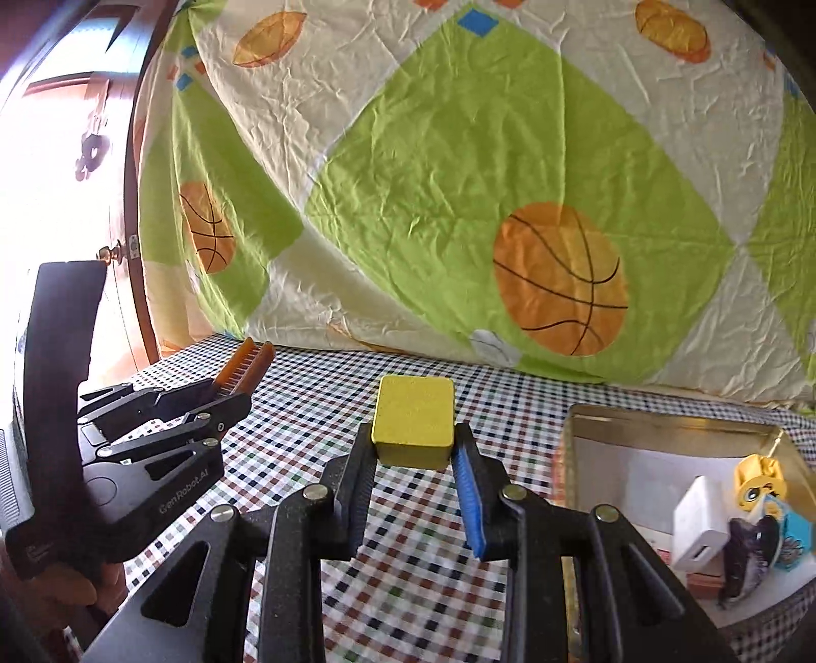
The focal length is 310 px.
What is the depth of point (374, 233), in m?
0.335
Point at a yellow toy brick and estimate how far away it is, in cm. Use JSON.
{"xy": [412, 433], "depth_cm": 10.0}
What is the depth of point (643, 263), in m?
0.250
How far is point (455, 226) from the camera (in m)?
0.302
